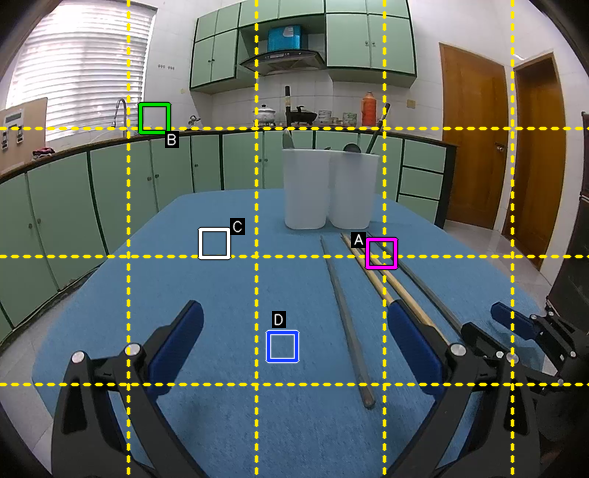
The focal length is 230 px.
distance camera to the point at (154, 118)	62.1 inches.
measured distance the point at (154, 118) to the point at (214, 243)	83.2 inches.
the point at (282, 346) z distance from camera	6.0 inches.
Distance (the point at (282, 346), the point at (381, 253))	7.3 inches.
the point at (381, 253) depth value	11.0 inches.
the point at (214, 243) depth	11.7 inches.
